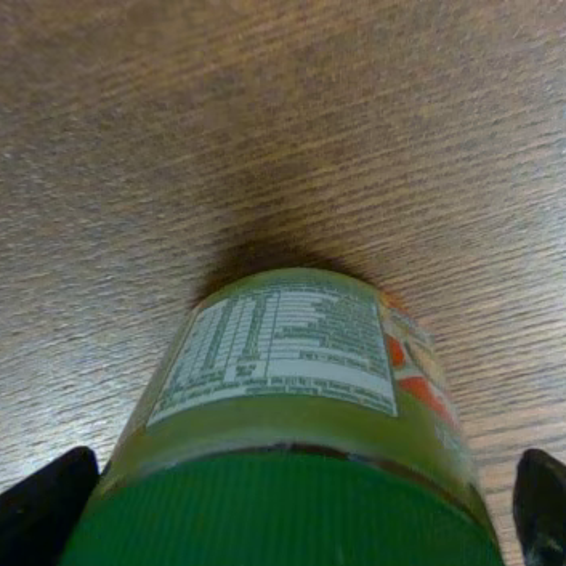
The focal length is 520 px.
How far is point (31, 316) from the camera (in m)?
0.130
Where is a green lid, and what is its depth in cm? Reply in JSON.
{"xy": [247, 513], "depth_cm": 5.9}
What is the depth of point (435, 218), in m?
0.114
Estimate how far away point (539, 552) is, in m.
0.084
